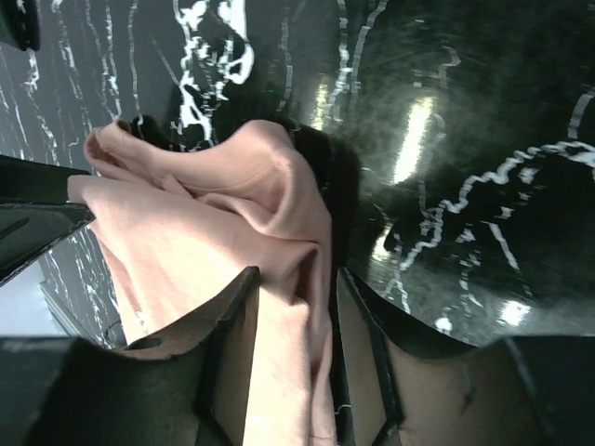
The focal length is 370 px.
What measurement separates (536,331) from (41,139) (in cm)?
48.5

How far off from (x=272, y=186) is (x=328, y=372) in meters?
0.103

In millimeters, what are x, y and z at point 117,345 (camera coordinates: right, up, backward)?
(-261, -168, -514)

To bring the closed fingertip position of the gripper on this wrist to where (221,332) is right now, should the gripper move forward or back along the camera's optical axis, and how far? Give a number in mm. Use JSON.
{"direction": "back", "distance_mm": 66}

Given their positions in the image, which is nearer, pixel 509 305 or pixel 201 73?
pixel 509 305

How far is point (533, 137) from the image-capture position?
0.107 metres

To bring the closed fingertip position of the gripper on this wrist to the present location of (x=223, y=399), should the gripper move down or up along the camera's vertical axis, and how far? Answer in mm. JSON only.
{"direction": "down", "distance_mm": 18}

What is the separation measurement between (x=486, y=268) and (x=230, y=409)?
3.90 inches

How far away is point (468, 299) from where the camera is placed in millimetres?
140

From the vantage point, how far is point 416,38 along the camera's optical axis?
11.8cm

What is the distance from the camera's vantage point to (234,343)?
91 mm

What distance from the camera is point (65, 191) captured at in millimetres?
280

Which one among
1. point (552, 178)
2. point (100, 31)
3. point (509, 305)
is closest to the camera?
point (552, 178)

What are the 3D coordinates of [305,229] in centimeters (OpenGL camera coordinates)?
(0.2, -0.1, -15.0)

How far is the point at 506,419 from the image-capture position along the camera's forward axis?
0.034 metres

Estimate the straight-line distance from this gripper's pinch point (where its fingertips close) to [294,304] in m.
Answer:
0.018

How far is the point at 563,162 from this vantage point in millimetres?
105

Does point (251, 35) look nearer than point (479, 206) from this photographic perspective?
No

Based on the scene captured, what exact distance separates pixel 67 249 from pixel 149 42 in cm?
40.2

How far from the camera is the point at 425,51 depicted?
118 millimetres

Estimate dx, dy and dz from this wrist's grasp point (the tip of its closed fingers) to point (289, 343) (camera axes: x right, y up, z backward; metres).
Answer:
(-0.004, -0.036, -0.023)

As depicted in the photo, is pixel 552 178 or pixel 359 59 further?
pixel 359 59

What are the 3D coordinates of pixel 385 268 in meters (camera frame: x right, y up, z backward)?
(0.037, -0.018, -0.160)

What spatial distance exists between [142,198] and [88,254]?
29.9 centimetres

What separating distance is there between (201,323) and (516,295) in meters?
0.108

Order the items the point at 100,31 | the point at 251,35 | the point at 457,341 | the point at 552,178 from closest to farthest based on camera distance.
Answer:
the point at 457,341
the point at 552,178
the point at 251,35
the point at 100,31

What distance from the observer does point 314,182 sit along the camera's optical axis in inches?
5.92
